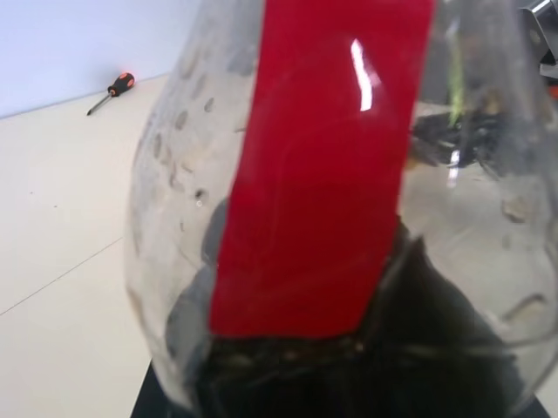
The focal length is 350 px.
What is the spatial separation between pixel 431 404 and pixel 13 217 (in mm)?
409

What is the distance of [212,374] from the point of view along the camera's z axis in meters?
0.069

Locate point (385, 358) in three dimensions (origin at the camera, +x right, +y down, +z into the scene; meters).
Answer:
(0.025, 0.035, 0.082)

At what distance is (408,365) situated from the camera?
80mm

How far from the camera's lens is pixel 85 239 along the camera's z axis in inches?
12.52

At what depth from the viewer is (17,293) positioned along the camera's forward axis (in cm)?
26.6

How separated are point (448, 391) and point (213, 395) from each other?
0.051m

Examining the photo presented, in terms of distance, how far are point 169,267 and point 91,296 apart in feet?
0.267

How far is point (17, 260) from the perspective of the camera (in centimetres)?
29.6

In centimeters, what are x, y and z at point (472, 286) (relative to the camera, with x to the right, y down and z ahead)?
(9.4, 3.6, 16.6)

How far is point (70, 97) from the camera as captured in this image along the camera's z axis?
61.0 centimetres

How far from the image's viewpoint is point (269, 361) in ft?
0.225

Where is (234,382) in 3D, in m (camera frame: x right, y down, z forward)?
(-0.009, 0.033, 0.066)

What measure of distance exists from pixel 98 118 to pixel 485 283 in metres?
0.598

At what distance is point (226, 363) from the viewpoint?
0.230 feet

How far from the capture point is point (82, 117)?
56.9 cm
